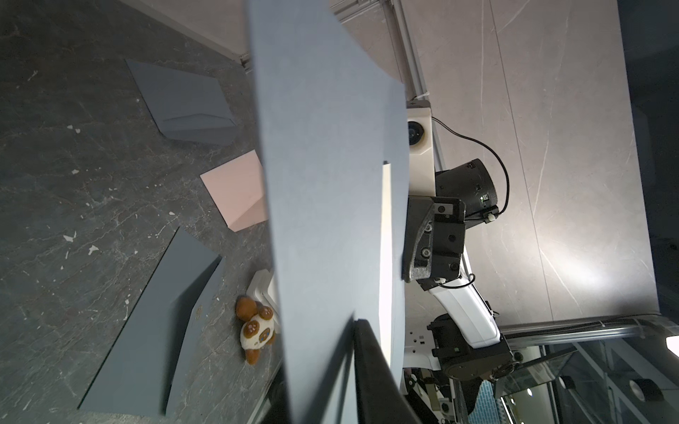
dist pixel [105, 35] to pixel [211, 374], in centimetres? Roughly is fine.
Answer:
Straight line: 52 cm.
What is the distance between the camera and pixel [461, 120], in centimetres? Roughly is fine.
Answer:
It's 68 cm away.
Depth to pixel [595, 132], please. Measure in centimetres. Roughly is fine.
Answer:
Pixel [595, 132] sits about 61 cm away.
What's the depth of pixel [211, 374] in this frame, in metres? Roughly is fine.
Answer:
0.38 m.
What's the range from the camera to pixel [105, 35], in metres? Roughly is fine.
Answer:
Close to 0.36 m.
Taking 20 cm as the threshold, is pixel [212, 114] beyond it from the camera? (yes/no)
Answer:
Yes
